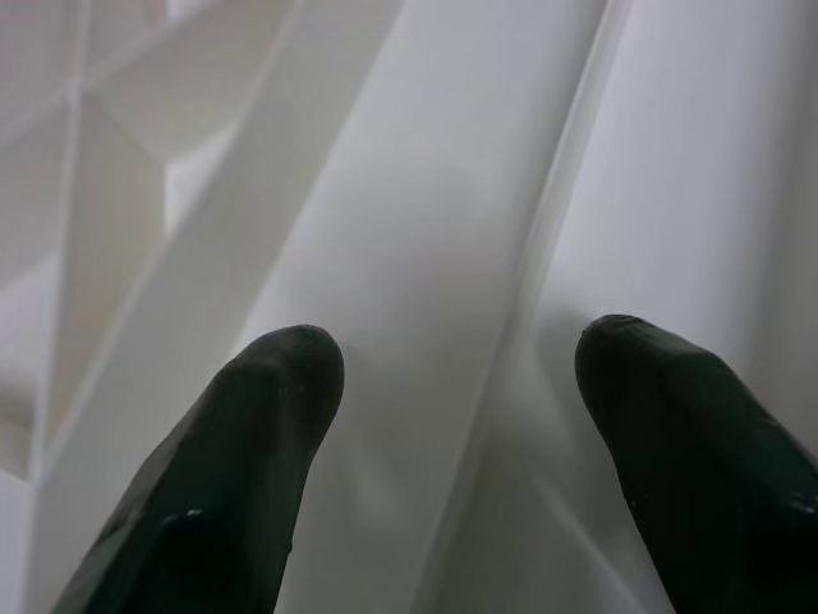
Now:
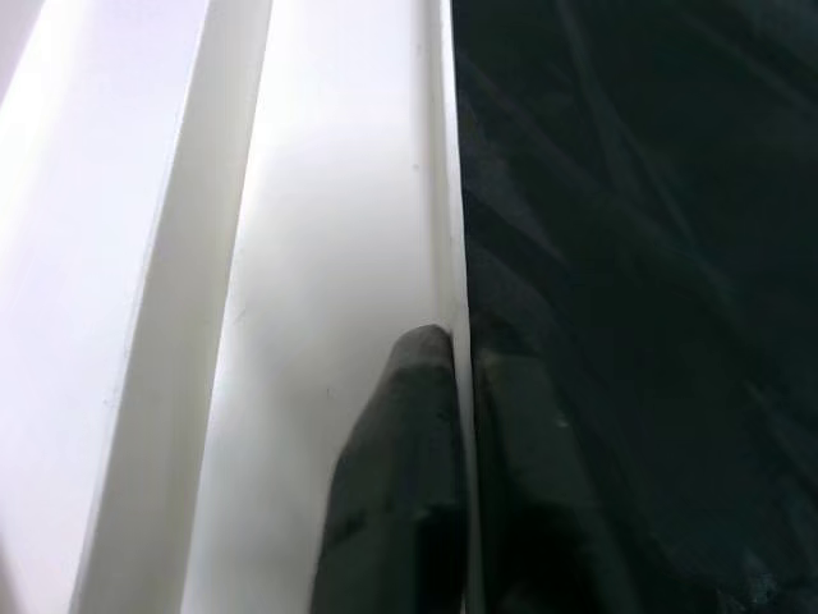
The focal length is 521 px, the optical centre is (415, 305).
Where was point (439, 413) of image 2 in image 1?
on the gripper
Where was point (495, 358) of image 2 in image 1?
on the gripper
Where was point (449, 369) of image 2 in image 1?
on the gripper
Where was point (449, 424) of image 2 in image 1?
on the gripper
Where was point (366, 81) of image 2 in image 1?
out of view
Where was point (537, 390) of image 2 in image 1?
on the gripper
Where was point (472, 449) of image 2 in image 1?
on the gripper
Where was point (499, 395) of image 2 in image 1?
on the gripper
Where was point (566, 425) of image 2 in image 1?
on the gripper
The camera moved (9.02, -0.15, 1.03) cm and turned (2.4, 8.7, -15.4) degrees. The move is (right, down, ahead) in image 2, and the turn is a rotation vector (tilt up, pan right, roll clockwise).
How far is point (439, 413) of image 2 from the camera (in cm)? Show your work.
Match in image 1: it moves with the camera, so can't triangulate
Depth by eye: about 6.9 cm
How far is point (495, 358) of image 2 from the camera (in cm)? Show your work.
Match in image 1: it moves with the camera, so can't triangulate
Depth by eye: about 7.3 cm
